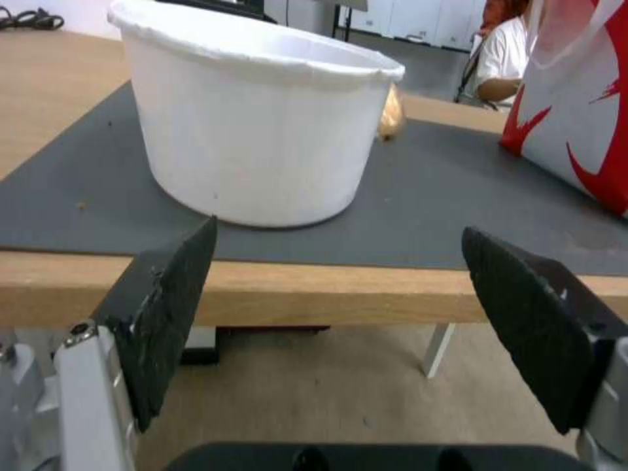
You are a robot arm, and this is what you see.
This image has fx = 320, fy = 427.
What distance is the point at (286, 380) from the camera at? A rough figure will do. approx. 1114 mm
i need the depth for the point at (329, 271)
A rough figure will do. approx. 236 mm
Give me the direct distance from the point at (464, 394) to the white bowl at (262, 150). A rough figure will do. approx. 1269 mm
Which is the far one, the white bowl at (262, 150) or the point at (572, 33)? the point at (572, 33)
